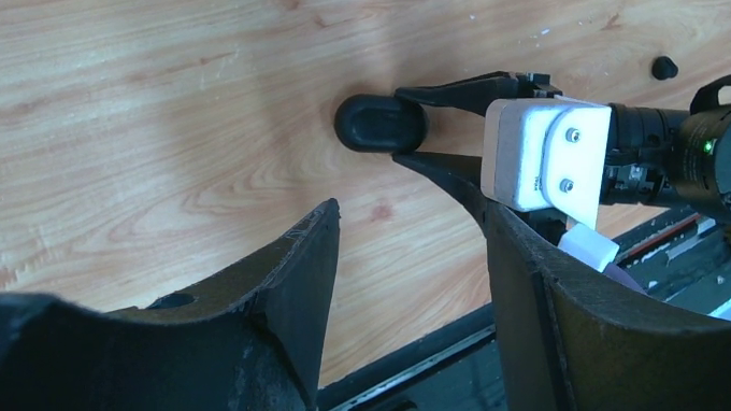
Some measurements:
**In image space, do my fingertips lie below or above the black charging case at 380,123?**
below

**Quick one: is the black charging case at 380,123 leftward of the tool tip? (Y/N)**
Y

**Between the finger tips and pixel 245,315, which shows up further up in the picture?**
the finger tips

